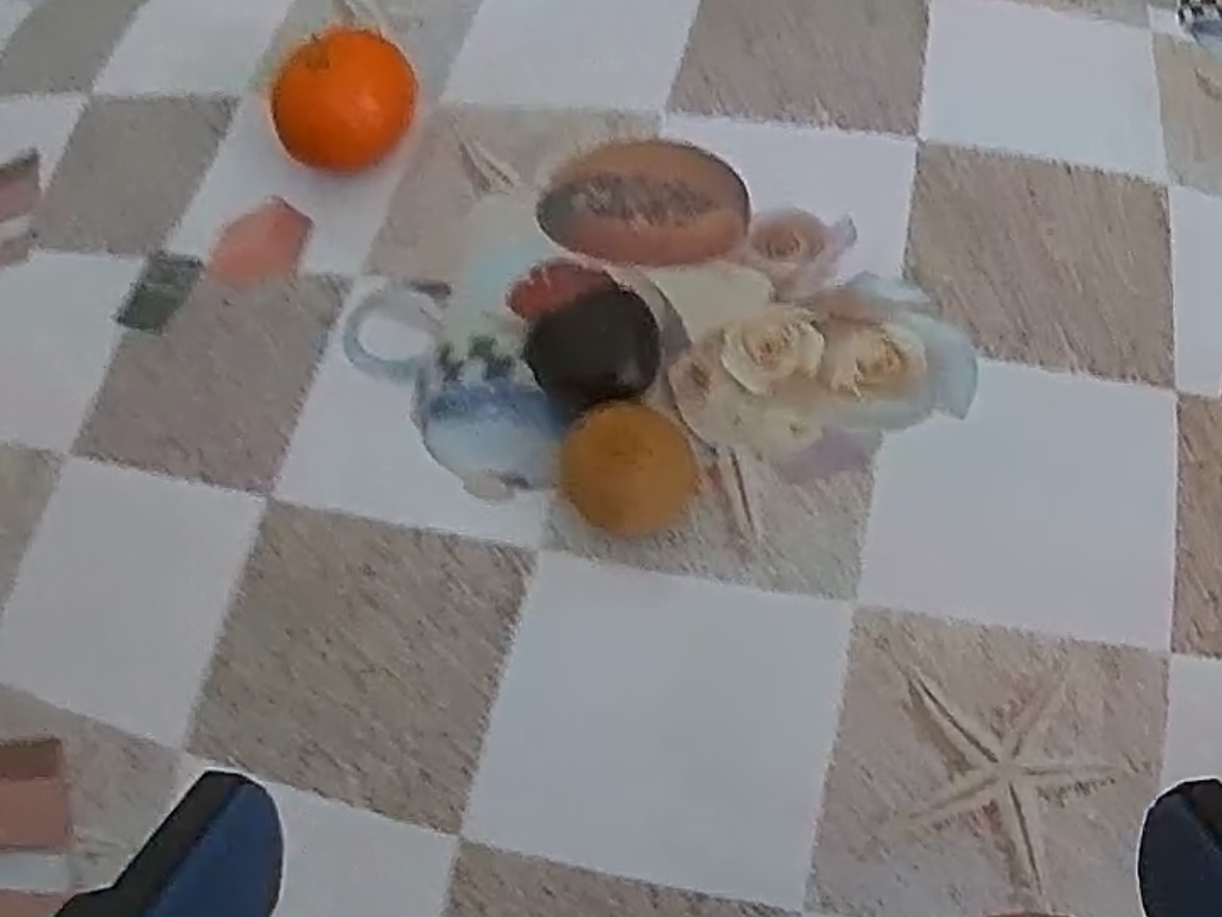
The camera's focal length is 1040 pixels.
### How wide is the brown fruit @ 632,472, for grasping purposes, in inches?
1.1 inches.

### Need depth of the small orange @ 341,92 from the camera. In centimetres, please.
24.0 centimetres.

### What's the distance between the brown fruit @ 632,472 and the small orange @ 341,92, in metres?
0.132 metres.

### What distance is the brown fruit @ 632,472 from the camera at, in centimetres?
19.7 centimetres.

